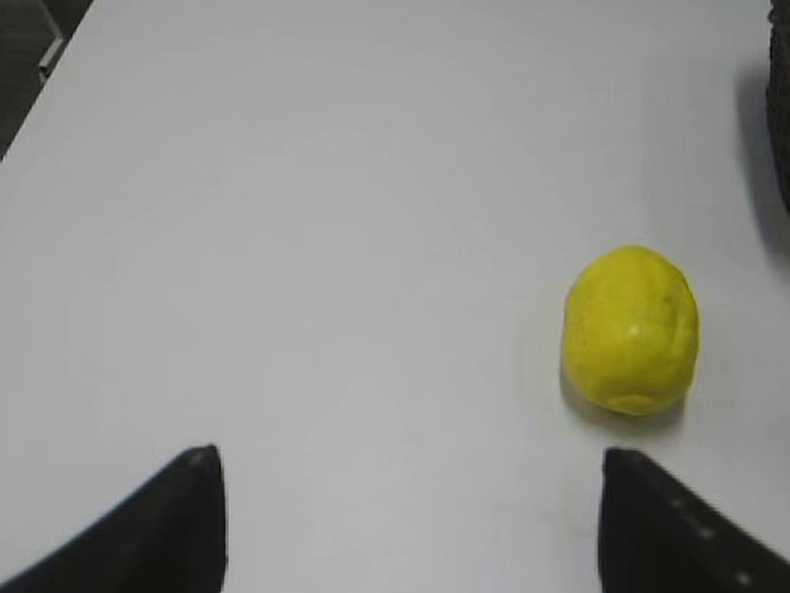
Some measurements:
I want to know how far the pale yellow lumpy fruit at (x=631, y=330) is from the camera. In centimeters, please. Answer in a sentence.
Measured from the camera, the pale yellow lumpy fruit at (x=631, y=330) is 34.6 cm away.

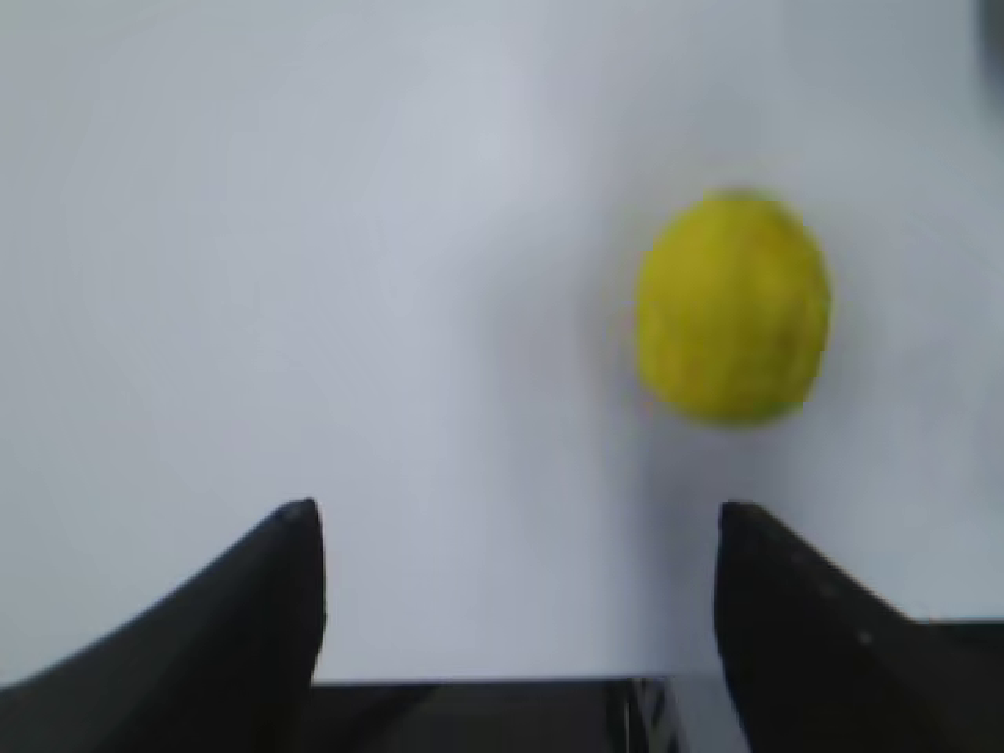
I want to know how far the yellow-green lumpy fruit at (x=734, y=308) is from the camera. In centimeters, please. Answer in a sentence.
Measured from the camera, the yellow-green lumpy fruit at (x=734, y=308) is 22.3 cm away.

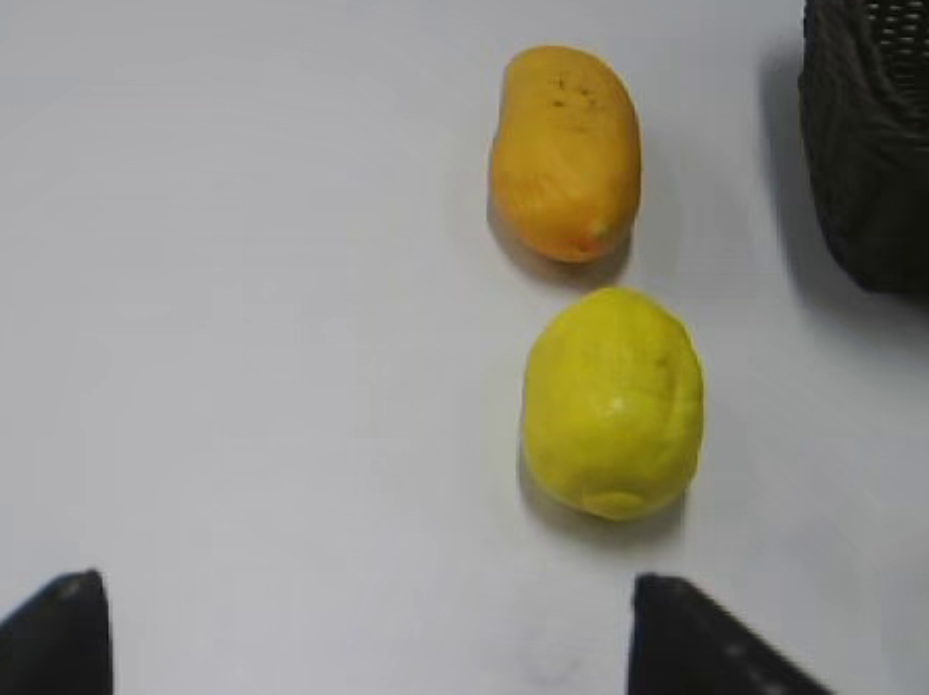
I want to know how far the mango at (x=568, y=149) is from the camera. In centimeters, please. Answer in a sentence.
Measured from the camera, the mango at (x=568, y=149) is 43.4 cm away.

